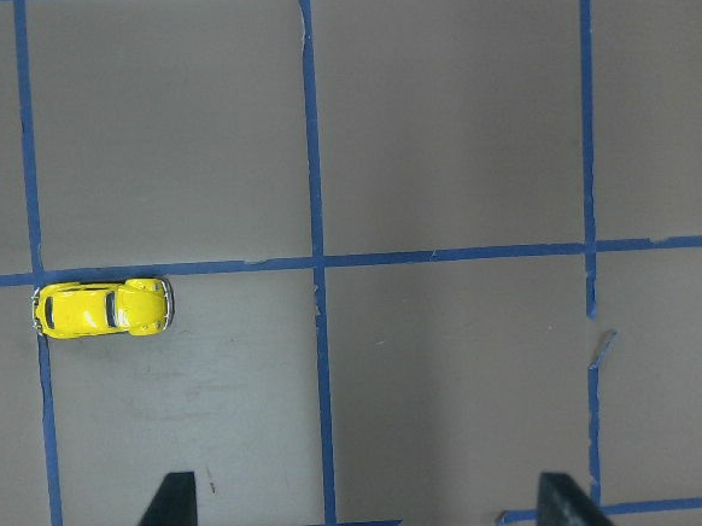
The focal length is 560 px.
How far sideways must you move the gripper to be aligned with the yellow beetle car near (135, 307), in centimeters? left 16.5 centimeters
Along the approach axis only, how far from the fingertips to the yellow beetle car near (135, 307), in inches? 11.8 inches
